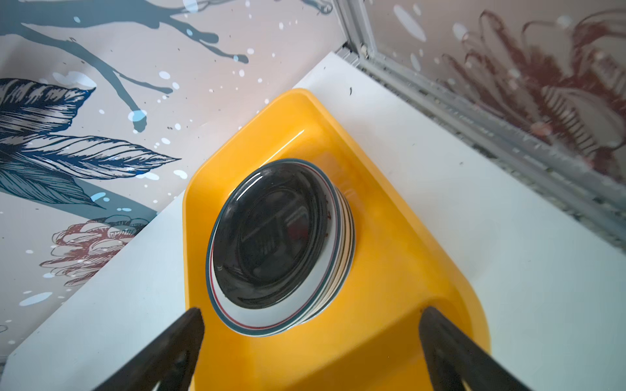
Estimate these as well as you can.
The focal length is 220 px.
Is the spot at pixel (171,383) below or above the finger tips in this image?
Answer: below
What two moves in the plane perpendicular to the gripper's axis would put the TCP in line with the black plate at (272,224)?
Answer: left 4.3 centimetres; down 5.9 centimetres
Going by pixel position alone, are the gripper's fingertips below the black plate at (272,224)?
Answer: yes
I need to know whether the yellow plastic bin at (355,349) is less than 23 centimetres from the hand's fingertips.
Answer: yes
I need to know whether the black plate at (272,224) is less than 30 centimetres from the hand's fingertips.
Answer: yes
